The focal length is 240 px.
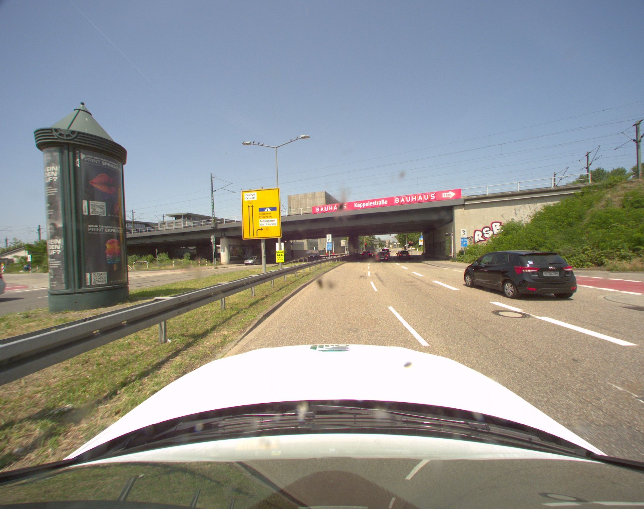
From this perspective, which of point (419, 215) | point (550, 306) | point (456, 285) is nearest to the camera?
point (550, 306)

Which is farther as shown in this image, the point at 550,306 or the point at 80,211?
the point at 550,306

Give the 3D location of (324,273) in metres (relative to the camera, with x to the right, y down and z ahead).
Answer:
(-0.13, 1.42, 17.47)

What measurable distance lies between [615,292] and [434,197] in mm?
19993

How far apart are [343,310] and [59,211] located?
7.54 m

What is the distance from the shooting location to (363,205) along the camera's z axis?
30.1 meters

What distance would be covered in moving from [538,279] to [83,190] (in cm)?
1253

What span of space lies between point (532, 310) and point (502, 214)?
22760 mm

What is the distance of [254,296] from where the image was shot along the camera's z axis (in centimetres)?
798

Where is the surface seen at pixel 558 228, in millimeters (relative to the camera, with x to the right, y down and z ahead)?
(17083, -1802, 17729)

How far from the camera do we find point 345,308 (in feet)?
22.3

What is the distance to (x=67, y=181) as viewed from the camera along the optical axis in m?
5.90

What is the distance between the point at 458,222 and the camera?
2612 centimetres

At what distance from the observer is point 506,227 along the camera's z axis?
21744 mm

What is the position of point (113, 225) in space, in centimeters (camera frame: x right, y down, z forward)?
(-576, -74, 652)

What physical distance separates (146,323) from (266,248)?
5295cm

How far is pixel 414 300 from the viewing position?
7.91 m

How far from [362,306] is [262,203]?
1032 centimetres

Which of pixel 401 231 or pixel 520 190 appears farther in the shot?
pixel 401 231

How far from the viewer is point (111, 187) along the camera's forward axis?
652cm

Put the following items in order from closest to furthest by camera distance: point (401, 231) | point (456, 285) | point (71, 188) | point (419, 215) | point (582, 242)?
point (71, 188), point (456, 285), point (582, 242), point (419, 215), point (401, 231)

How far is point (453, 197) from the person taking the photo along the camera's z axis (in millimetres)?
26081

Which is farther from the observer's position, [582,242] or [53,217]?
[582,242]
